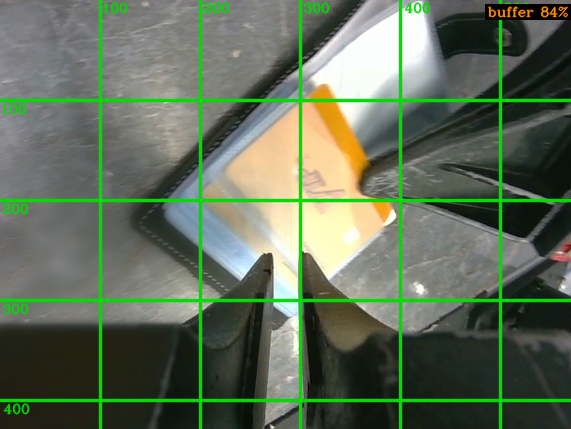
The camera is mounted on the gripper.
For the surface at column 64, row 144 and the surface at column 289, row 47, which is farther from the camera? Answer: The surface at column 289, row 47.
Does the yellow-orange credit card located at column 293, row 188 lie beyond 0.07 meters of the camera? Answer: Yep.
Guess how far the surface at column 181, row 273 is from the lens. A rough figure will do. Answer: Approximately 0.16 meters.
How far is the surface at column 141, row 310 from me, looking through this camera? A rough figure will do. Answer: Approximately 0.15 meters.
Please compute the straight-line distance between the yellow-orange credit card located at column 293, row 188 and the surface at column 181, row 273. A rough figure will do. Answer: Approximately 0.06 meters.
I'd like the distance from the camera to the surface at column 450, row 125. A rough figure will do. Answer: Approximately 0.15 meters.
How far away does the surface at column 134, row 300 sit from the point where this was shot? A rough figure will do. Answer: Approximately 0.15 meters.
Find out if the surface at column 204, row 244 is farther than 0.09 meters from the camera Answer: Yep.
